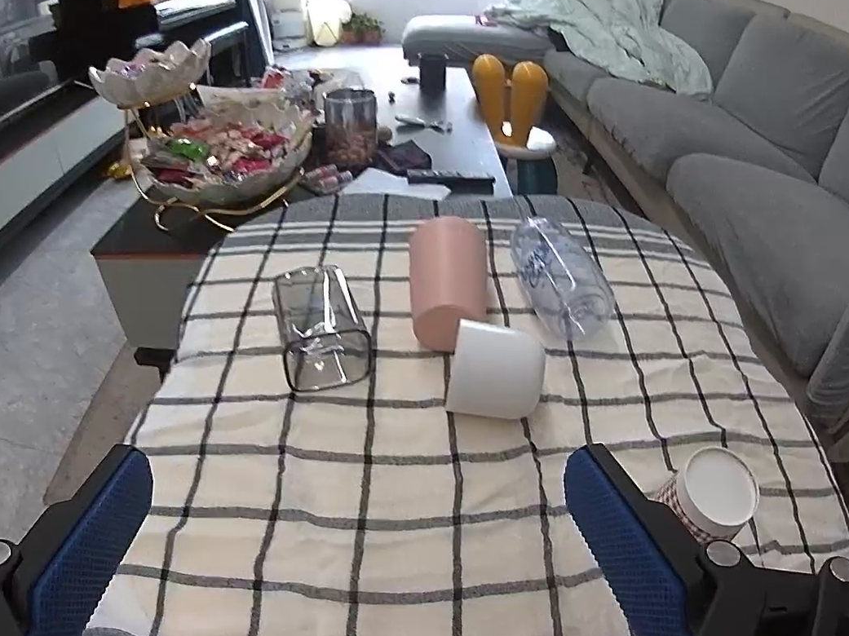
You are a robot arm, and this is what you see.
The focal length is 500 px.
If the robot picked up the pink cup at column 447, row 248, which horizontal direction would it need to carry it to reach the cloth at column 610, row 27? right
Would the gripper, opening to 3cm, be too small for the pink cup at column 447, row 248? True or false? true
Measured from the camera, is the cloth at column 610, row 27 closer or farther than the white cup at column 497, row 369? farther
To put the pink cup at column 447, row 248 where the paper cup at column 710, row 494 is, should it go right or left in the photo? right
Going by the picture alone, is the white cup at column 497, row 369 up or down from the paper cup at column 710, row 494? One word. up
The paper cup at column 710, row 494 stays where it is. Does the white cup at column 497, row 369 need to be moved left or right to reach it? right
